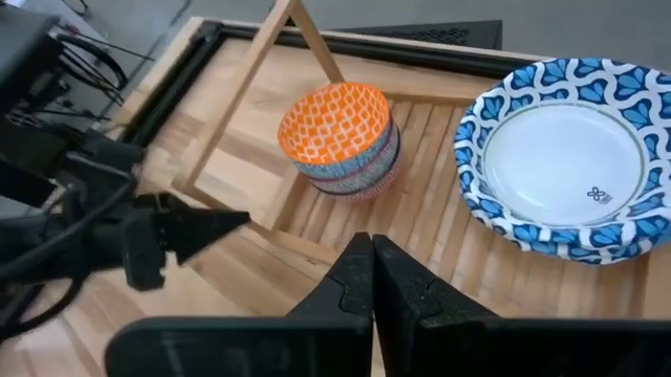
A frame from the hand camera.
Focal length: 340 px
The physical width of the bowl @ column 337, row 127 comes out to 4.4 inches.
